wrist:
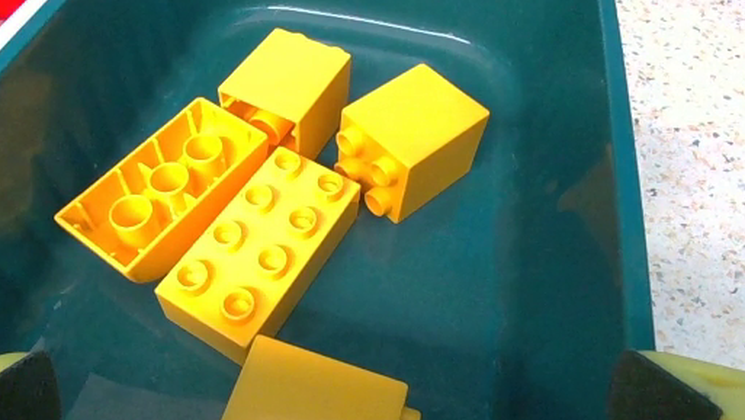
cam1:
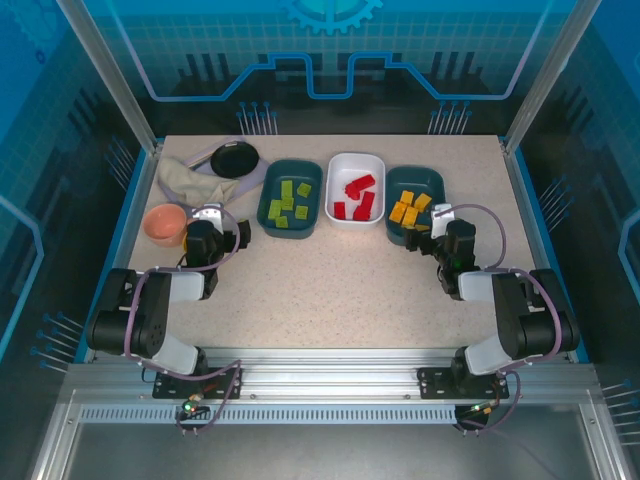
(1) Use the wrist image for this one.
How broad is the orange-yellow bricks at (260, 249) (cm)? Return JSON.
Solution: {"value_cm": 3.5}
